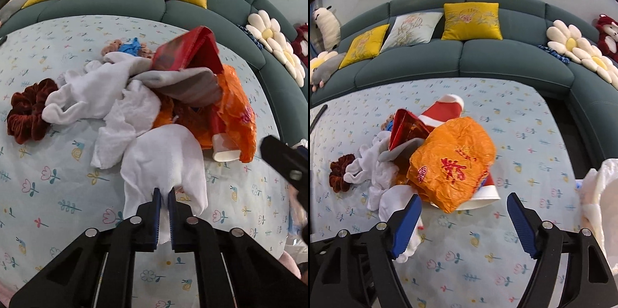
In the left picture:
The range from the camera to the white crumpled cloth near (164, 161) is 117 mm.
Between the red foil pouch near (187, 52) and the grey folded cloth near (187, 87), the greater distance from the camera belongs to the grey folded cloth.
The direct distance between the white crumpled cloth near (164, 161) and the grey folded cloth near (187, 87) works out to 71 mm.
For the spot at pixel (279, 211) versus the spot at pixel (49, 150), closer to the camera is the spot at pixel (49, 150).
From the lens, the spot at pixel (151, 156) is about 121 mm away.
The depth of the spot at pixel (211, 47) is 101 mm.
The camera sees the spot at pixel (107, 196) at a depth of 130 mm.
